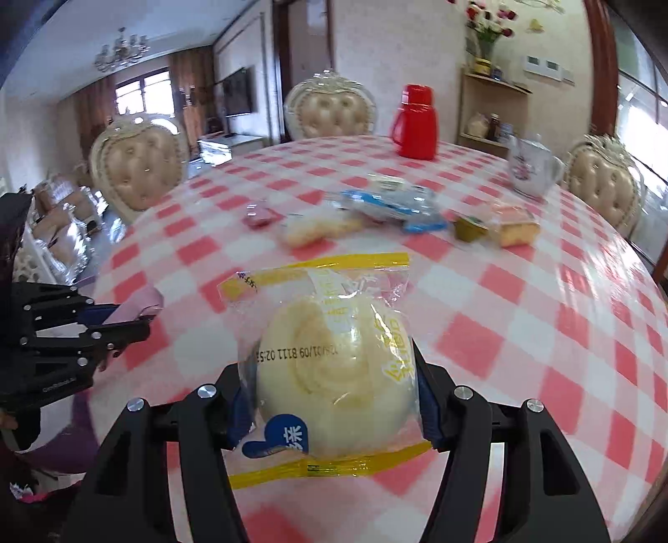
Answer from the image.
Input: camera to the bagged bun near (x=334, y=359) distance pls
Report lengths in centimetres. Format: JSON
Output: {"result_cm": 8.2}
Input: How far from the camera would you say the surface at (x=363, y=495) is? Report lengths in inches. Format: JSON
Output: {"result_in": 4.5}
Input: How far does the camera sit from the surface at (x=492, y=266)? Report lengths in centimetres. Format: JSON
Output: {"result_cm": 28.7}
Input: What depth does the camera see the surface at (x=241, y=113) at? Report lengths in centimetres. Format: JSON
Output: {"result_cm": 306.4}
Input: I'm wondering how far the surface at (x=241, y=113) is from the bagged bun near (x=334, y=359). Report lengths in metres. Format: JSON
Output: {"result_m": 4.108}
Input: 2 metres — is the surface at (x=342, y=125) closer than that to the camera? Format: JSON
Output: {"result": true}
